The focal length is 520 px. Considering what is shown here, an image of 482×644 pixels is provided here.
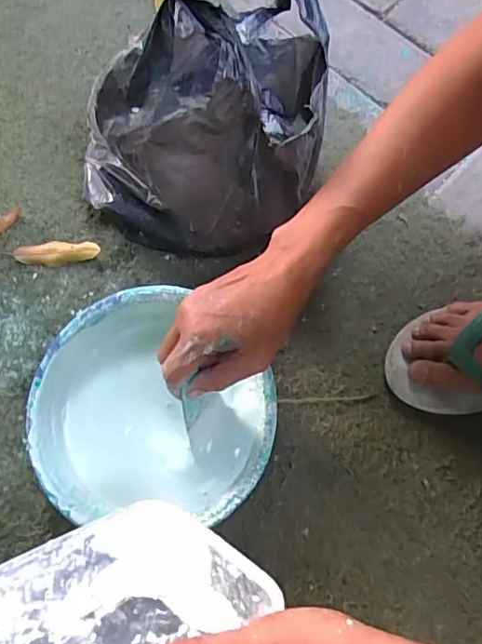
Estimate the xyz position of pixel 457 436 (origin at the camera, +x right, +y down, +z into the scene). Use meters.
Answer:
(0.200, 0.104, 0.504)

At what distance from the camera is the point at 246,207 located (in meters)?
0.47

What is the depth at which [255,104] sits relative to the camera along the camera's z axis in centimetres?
36.5

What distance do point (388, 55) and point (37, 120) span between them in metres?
0.44

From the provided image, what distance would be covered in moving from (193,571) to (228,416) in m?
0.14

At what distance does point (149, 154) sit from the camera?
0.43 metres

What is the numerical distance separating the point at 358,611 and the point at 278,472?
0.398 feet

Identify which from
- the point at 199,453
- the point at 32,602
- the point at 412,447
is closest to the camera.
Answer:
the point at 32,602

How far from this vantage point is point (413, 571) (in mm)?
466

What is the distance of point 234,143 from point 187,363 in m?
0.18

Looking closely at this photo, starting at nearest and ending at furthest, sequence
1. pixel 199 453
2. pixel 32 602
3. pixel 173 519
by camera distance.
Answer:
1. pixel 32 602
2. pixel 173 519
3. pixel 199 453

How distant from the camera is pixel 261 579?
0.32 metres

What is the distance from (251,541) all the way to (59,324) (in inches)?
10.61

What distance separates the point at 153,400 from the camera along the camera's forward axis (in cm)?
47.8

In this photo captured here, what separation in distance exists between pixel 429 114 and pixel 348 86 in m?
0.32

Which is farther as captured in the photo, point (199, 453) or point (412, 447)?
point (412, 447)

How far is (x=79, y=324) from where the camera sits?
0.45m

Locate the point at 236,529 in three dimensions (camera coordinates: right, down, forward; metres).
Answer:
(-0.005, 0.178, 0.474)

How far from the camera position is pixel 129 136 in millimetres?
437

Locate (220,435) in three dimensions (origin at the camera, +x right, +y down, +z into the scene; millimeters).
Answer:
(-18, 93, 449)

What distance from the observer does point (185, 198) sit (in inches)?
18.22

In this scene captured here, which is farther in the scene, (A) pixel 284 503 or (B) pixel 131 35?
(B) pixel 131 35
